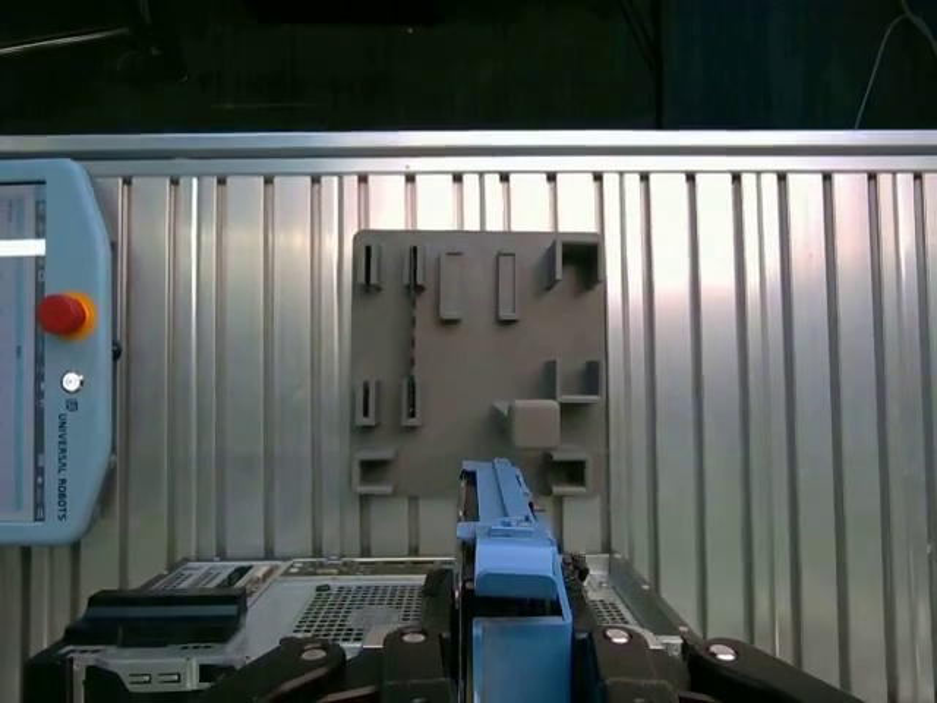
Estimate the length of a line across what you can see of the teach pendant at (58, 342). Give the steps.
Actual span ~ 29.0 cm
Edge pixels: (58, 160), (58, 544)
Apparent span = 544 - 160 = 384 px
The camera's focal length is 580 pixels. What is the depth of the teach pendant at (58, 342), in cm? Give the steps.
Distance from the camera = focal length * actual span / apparent span = 580 * 29.0 / 384 = 43.8 cm
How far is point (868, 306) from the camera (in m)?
0.490
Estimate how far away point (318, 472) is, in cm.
47.3
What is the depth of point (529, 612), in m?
0.131
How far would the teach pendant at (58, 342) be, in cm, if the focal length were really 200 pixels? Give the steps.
Distance from the camera = focal length * actual span / apparent span = 200 * 29.0 / 384 = 15.1 cm
